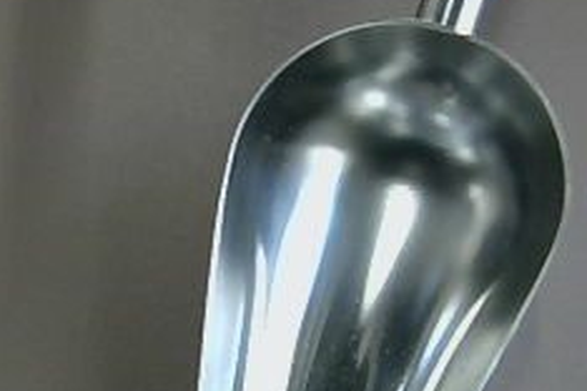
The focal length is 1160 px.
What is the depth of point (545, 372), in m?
0.360
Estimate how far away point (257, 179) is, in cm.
34.0
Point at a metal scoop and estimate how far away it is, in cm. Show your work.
Position in the image: (397, 174)
Endpoints: (277, 73), (562, 203)
Apparent size = sqrt((562 - 277)^2 + (203 - 73)^2) = 313 px
Physical size ≈ 9.0 cm
Depth = focal length * physical size / apparent size = 1160 * 9.0 / 313 = 33.4 cm
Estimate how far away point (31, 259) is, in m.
0.377
